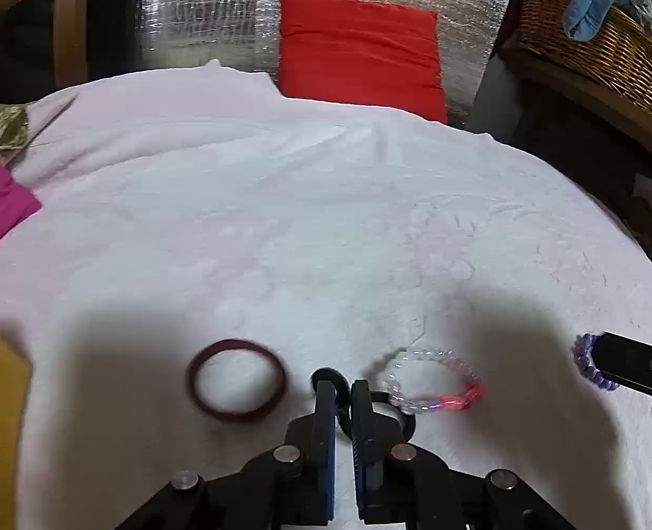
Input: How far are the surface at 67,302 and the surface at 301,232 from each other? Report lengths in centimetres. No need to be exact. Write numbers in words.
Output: eighteen centimetres
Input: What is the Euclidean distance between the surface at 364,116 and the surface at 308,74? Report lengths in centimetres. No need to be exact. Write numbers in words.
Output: twenty-two centimetres
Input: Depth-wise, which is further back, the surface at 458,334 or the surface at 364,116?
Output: the surface at 364,116
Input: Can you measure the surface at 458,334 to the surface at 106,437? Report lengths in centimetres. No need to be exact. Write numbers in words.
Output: twenty-one centimetres
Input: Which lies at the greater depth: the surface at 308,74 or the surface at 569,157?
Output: the surface at 569,157
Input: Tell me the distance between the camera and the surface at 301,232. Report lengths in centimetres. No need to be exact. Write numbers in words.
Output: twenty-four centimetres
